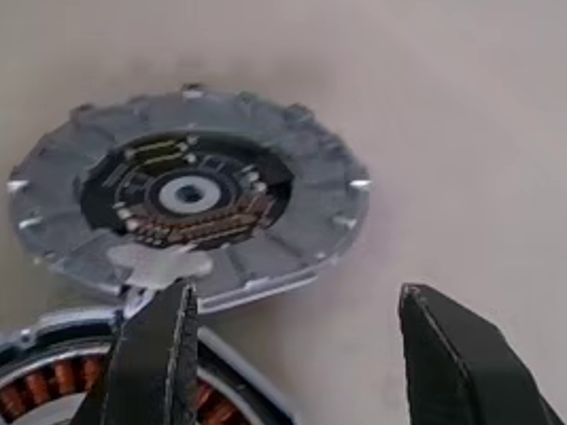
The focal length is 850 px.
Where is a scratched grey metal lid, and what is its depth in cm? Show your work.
Pixel: (224, 190)
Edges: (14, 174), (362, 219)
Span in the image = √((362 - 14)² + (219 - 174)²) = 351 px
True span ≈ 8.9 cm
Distance from the camera = focal length · true span / span in the image = 850 · 8.9 / 351 = 21.6 cm
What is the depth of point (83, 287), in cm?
18.7
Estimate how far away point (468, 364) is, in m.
0.08
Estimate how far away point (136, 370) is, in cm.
8.1
